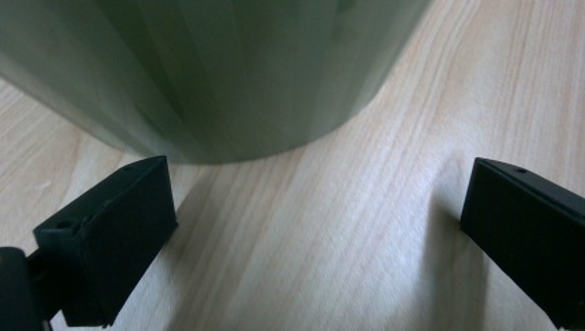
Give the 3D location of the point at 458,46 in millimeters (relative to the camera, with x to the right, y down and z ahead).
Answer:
(72, -51, 127)

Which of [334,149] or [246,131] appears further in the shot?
[334,149]

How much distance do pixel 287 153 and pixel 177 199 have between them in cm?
4.0

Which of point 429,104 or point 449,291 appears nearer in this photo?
point 449,291

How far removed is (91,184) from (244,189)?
0.05 metres

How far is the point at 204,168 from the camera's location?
0.339 feet

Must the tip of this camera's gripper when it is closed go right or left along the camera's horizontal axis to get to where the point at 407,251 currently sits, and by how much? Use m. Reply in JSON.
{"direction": "right", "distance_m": 0.025}

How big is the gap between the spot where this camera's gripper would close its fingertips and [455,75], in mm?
71

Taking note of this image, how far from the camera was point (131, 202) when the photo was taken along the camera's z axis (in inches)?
2.63

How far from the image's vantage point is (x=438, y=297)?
0.284 ft

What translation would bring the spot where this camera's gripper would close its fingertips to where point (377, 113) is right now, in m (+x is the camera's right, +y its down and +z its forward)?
(0.022, -0.026, 0.000)

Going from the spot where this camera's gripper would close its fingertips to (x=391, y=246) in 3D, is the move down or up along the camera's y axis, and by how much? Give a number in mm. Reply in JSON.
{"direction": "down", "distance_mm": 19}

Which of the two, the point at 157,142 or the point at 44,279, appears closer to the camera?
the point at 44,279

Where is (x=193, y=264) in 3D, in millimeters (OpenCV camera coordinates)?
(-30, 30, 91)

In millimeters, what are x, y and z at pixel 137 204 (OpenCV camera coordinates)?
(-35, 9, 69)

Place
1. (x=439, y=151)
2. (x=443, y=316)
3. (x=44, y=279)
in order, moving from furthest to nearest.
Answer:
(x=439, y=151)
(x=443, y=316)
(x=44, y=279)

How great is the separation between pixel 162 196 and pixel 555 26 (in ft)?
0.57

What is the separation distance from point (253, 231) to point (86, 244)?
0.159ft

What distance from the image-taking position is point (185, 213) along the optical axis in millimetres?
97

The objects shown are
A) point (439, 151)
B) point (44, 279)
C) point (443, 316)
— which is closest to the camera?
point (44, 279)

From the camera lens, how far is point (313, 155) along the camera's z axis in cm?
10.6

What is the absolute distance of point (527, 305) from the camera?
0.09 metres

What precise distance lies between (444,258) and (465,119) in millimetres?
54

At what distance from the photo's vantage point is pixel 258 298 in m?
0.09

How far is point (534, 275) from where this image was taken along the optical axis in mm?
65

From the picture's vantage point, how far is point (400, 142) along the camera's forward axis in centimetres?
10.8

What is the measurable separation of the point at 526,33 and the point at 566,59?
19 mm
